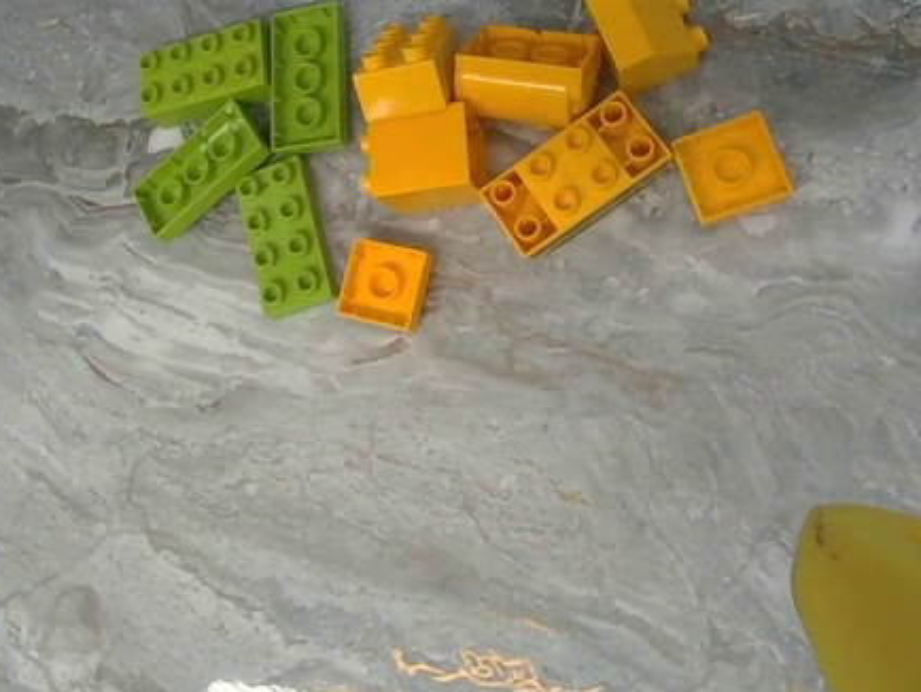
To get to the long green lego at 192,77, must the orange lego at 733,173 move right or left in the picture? Left.
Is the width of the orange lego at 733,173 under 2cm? No.
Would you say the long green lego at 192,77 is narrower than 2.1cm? No.
